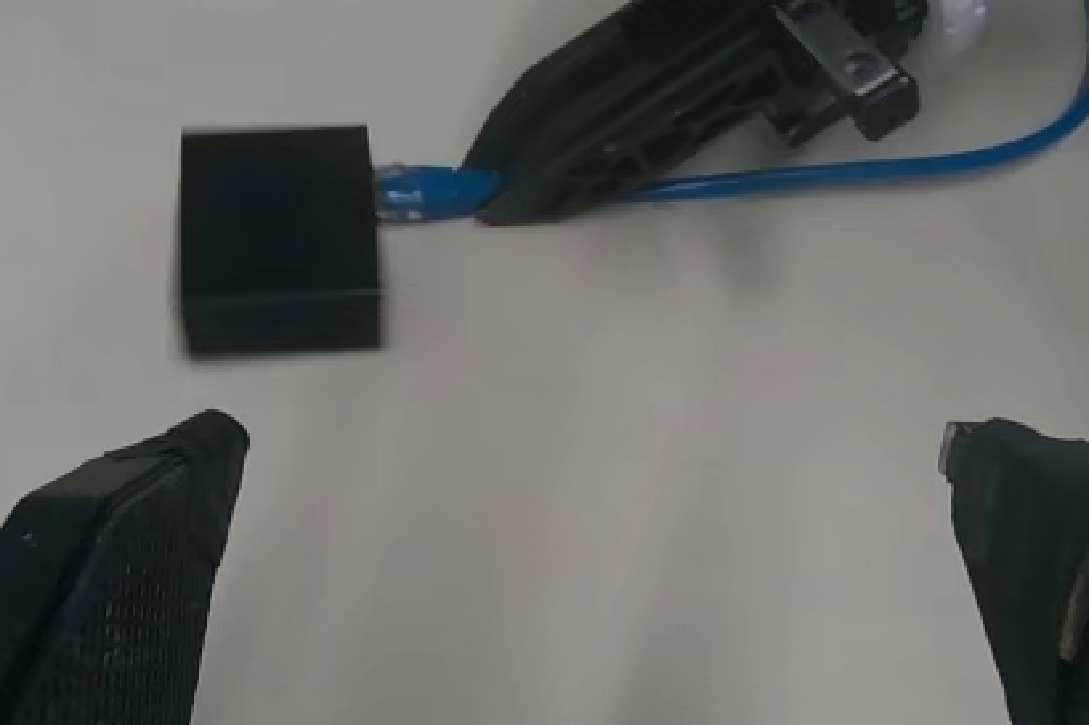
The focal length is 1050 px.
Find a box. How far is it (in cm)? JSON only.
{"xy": [274, 235], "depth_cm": 23.7}
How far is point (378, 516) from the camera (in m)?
0.206
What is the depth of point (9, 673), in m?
0.061
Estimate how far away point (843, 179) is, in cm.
27.1
